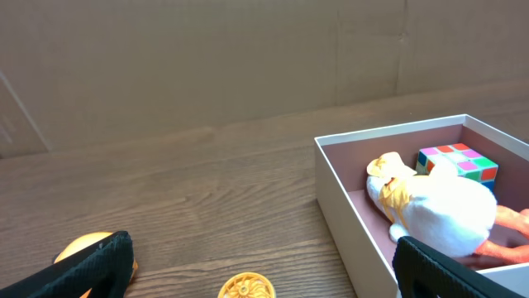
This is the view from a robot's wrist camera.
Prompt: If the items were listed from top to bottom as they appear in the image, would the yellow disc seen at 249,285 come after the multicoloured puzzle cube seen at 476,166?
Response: Yes.

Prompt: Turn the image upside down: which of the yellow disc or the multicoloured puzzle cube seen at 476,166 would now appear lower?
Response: The multicoloured puzzle cube.

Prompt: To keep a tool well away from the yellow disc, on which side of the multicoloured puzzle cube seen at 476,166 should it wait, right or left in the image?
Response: Right.

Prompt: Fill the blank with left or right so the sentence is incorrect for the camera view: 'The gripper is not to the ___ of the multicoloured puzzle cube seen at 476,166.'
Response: Left.

